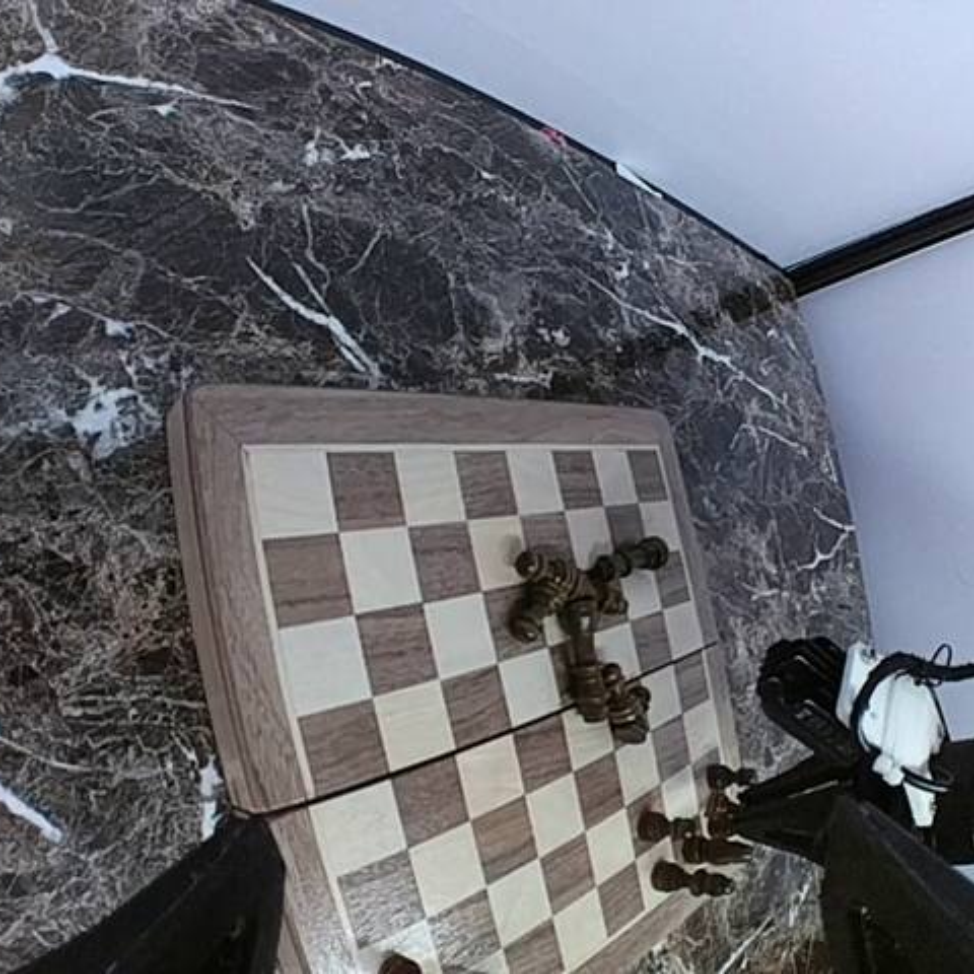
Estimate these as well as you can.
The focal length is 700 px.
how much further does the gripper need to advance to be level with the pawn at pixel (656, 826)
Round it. 16 cm.
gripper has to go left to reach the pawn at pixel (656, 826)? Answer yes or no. No.
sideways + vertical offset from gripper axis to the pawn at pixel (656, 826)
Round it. 6 cm right, 19 cm down.
